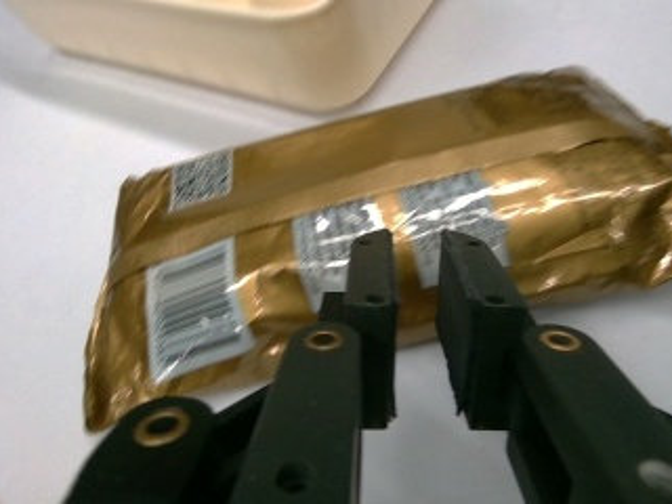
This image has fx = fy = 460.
How far is the surface at 536,318 from where the picture was taken? Answer in meters. -> 0.125
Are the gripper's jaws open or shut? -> The gripper's jaws are open.
The surface at 7,72 is how far from the camera? Answer in meters. -> 0.272
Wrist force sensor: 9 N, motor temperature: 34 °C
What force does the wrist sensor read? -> The wrist force sensor reads 9 N.
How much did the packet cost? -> Can't tell from the photo.
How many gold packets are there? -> There is one gold packet.
